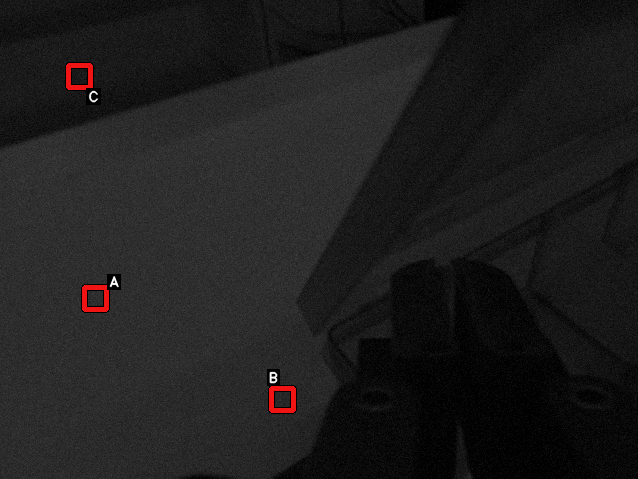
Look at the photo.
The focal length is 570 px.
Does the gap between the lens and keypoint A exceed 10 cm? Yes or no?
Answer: Yes.
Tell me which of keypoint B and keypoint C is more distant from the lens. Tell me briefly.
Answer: Looks like keypoint C.
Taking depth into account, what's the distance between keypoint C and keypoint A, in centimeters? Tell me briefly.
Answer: Looks like 130.9 cm.
